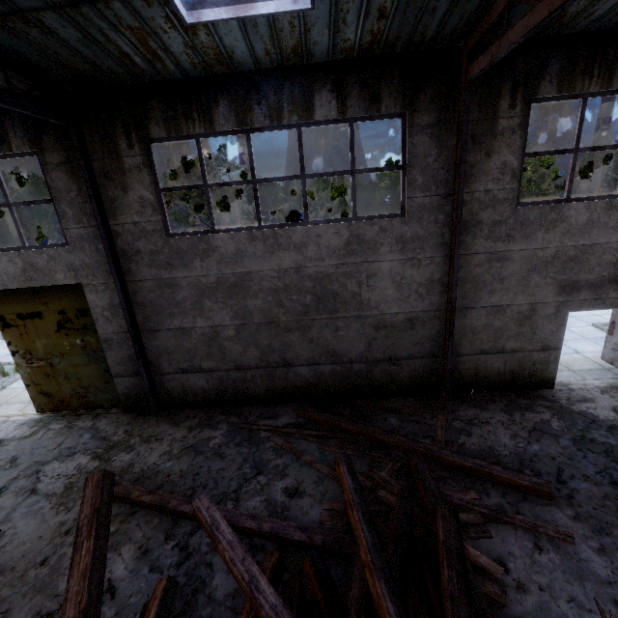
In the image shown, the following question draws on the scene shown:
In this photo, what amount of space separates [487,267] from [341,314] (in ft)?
11.9

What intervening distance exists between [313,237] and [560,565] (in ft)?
23.0

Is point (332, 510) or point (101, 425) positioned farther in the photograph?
point (101, 425)

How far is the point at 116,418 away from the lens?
877 cm

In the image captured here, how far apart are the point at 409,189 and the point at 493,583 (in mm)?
6943

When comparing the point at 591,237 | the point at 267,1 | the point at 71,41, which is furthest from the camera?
the point at 591,237

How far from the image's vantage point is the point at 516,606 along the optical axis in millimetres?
4102

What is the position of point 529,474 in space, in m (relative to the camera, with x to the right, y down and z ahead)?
(4.25, 3.19, 5.95)

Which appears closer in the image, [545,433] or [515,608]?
[515,608]

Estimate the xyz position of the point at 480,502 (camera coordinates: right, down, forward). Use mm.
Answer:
(3001, 3390, 5410)

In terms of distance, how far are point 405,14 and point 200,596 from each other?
9494 millimetres

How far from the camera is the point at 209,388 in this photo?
28.3 feet

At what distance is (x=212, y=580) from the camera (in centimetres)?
470

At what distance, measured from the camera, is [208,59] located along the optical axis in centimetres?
572

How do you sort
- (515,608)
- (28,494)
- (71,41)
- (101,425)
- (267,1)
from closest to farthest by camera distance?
(515,608) → (267,1) → (71,41) → (28,494) → (101,425)

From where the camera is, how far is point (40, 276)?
7703mm

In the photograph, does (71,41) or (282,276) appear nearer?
(71,41)

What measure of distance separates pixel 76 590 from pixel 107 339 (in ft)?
20.9

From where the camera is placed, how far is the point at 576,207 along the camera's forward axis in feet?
22.4

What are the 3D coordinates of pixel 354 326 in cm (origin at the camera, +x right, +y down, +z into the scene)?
(117, 46, 791)

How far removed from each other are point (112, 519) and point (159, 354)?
3712mm

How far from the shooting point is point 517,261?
7.26 meters

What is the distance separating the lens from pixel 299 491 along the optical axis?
6043mm
